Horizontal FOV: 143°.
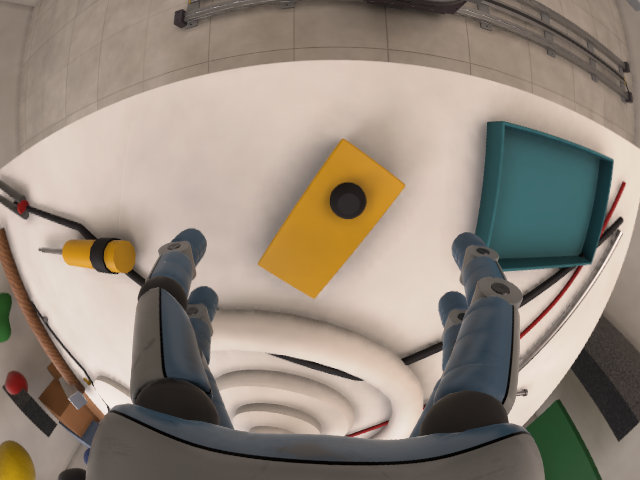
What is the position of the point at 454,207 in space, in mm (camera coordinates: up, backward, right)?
(32, -229, 133)

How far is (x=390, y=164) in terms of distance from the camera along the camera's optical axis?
218mm

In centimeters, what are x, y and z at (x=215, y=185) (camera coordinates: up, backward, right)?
(5.3, -23.3, -10.2)

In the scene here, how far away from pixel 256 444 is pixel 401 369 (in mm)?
309

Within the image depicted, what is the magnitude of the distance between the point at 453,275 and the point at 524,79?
115.9cm

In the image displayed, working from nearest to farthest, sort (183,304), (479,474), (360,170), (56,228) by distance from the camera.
(479,474)
(183,304)
(360,170)
(56,228)

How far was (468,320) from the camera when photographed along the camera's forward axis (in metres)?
0.063

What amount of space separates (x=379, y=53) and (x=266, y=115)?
0.845 m

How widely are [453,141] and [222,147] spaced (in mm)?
217

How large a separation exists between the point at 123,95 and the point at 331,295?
1323mm

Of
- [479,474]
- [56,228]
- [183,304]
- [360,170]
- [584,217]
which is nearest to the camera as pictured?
[479,474]

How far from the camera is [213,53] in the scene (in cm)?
77.1

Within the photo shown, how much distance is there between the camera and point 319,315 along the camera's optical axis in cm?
28.3

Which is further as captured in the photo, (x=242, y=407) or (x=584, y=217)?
(x=242, y=407)

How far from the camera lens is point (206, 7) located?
2.143ft

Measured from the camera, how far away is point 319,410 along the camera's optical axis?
0.326 meters

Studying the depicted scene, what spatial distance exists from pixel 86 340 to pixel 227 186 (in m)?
0.522

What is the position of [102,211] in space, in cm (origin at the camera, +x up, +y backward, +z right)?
(3.7, -24.9, -28.5)

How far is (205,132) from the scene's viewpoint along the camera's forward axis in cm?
21.3

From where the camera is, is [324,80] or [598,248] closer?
[324,80]

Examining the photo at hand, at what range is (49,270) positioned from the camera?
302mm

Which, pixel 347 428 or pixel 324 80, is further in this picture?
pixel 347 428

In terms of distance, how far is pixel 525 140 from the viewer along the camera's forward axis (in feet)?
0.631
